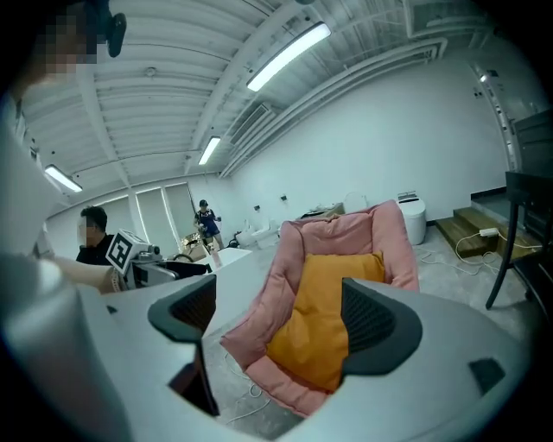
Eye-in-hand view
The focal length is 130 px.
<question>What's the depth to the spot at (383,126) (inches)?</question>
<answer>55.4 inches</answer>
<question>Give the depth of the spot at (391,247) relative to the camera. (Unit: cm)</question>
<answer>38.2 centimeters</answer>
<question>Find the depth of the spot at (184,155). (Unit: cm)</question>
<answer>278.8 centimeters</answer>
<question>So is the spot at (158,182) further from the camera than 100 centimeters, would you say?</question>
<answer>yes</answer>
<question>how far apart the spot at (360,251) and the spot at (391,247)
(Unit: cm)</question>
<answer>15.6 centimeters</answer>
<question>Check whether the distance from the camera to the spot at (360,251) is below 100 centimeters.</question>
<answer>yes</answer>
